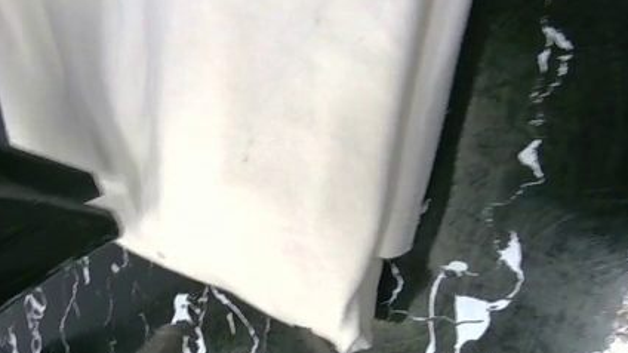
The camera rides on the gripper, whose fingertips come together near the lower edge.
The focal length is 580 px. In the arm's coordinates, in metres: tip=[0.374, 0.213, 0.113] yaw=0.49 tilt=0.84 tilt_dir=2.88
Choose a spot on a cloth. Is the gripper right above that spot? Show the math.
Cloth: at (237, 60)
Going straight down, the gripper lands at: (367, 265)
Offset right in the picture ≈ -0.052 m
Offset up in the picture ≈ 0.068 m
Picture right, in the arm's axes = (cos(yaw), sin(yaw)) = (cos(0.49), sin(0.49)) = (0.882, 0.471)
Picture up, in the arm's axes = (-sin(yaw), cos(yaw)) = (-0.471, 0.882)
Move = offset right · picture right + offset up · picture up = -0.052 · (0.882, 0.471) + 0.068 · (-0.471, 0.882) = (-0.078, 0.035) m
Goal = tip + move = (0.374, 0.213) + (-0.078, 0.035) = (0.296, 0.248) m
Distance to move = √((-0.078)² + 0.035²) = 0.085 m
Lined up (within 0.02 m)? 0.085 ≥ 0.02, so no
